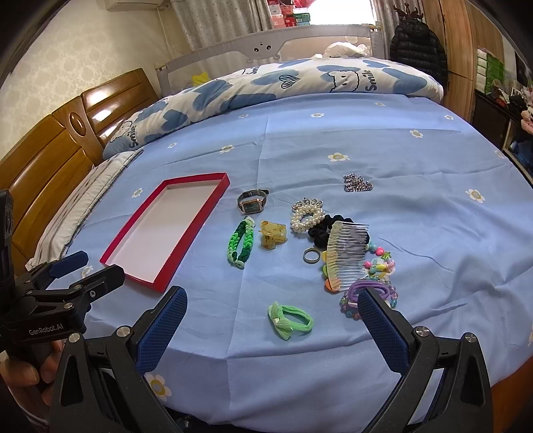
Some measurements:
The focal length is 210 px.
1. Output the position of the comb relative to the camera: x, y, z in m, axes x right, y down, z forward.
(0.092, 0.036, 0.242)
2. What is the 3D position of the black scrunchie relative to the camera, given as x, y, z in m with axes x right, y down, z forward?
(0.068, 0.005, 0.283)
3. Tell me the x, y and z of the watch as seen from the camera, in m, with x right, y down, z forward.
(-0.036, -0.047, 0.360)
